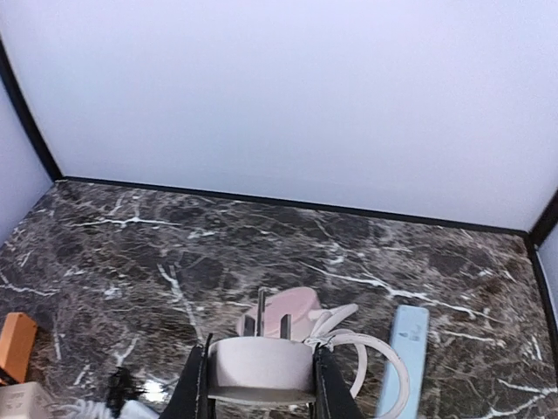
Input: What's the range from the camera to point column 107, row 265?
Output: Estimated at 46.0 cm.
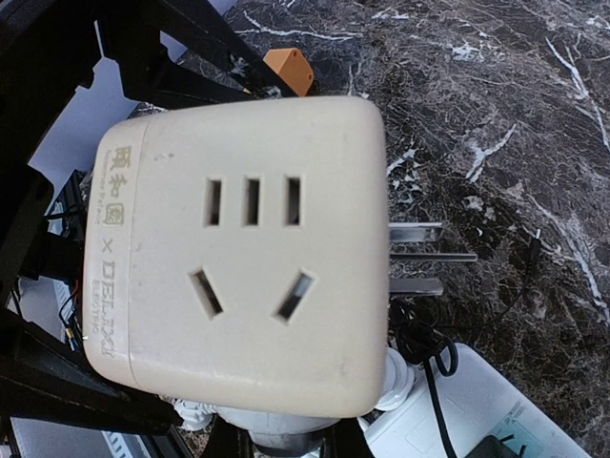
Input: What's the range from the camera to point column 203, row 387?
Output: Estimated at 4.5 cm.
